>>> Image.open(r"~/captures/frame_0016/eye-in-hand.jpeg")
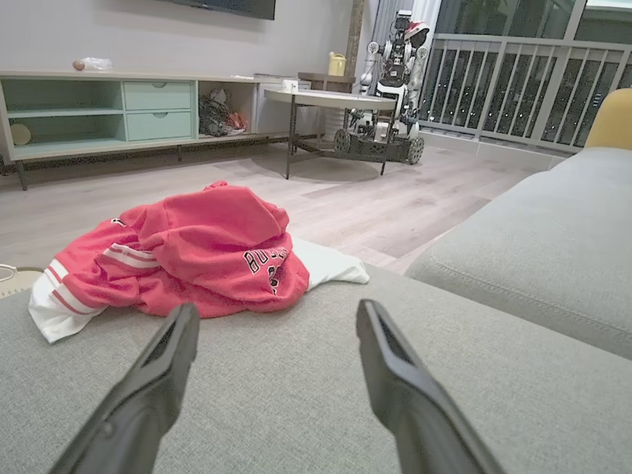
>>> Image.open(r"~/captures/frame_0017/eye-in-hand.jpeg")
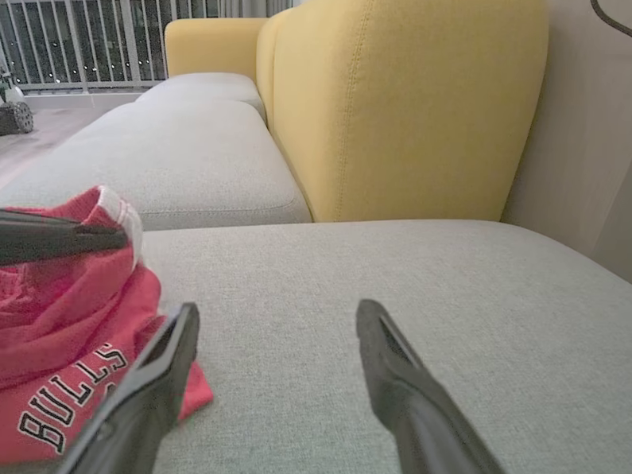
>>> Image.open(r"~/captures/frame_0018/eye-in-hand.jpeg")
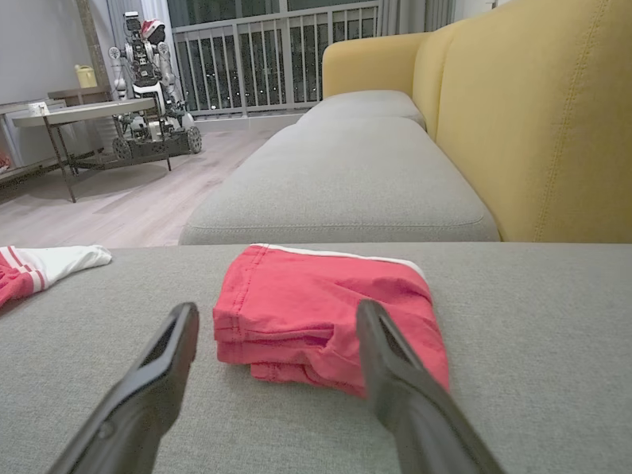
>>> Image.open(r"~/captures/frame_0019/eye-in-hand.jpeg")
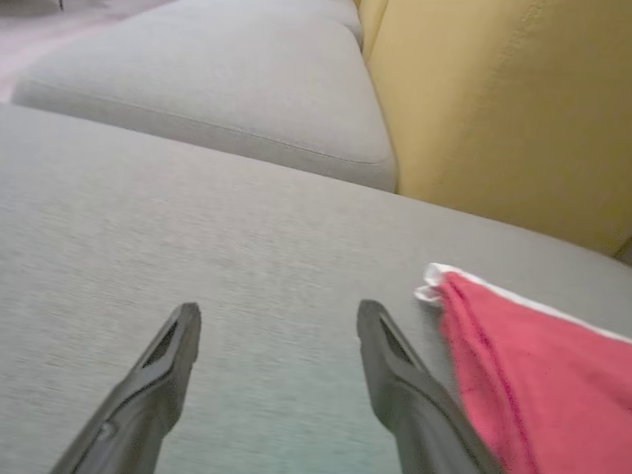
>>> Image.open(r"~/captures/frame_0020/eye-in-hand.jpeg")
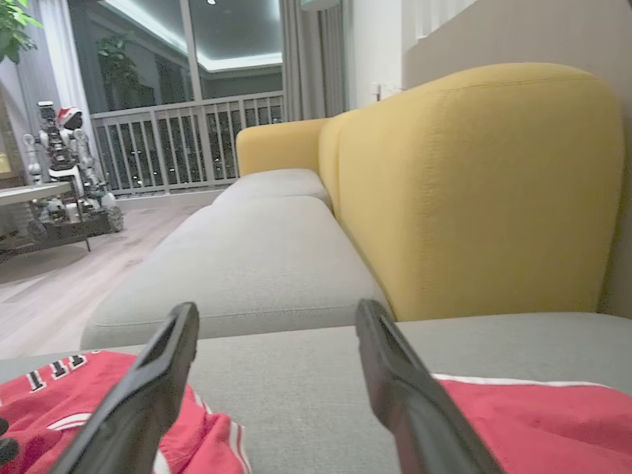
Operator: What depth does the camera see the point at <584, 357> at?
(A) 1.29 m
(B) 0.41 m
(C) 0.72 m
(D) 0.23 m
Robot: B
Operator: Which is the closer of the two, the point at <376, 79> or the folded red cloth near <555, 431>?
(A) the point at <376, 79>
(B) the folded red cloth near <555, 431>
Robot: B
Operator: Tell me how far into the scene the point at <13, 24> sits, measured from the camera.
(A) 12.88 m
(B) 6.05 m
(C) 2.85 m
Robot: C
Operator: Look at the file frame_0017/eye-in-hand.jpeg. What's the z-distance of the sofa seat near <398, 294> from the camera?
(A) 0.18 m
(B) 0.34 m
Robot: B
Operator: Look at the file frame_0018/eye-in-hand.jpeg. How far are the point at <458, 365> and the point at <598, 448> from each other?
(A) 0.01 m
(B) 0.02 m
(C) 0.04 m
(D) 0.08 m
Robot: D
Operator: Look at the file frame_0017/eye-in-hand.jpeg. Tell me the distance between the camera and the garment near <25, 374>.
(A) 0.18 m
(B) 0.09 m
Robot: A
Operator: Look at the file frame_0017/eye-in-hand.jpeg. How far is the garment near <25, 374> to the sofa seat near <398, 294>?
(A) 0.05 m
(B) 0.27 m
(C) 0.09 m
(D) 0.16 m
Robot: B
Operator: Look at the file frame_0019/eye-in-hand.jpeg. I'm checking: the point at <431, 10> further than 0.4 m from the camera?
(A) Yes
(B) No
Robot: A
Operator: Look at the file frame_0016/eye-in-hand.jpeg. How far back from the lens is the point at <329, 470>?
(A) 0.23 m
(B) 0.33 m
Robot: A
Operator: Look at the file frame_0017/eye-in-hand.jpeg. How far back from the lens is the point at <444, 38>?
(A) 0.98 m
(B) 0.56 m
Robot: B
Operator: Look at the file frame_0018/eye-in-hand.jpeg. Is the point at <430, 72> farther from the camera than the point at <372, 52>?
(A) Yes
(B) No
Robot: B
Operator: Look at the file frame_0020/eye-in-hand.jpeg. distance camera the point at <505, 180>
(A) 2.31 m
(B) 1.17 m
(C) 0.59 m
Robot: C
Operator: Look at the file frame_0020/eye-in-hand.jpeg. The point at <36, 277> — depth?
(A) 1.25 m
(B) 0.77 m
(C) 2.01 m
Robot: C
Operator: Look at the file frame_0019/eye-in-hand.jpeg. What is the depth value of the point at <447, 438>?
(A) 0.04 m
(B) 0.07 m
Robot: B
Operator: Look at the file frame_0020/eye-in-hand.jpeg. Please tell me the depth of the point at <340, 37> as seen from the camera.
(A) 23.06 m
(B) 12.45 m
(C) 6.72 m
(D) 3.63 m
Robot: D
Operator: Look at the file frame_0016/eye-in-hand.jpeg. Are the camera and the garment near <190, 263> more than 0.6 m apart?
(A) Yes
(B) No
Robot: B
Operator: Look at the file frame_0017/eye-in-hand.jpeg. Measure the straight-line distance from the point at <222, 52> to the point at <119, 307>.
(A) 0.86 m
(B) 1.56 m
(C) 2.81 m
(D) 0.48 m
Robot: C
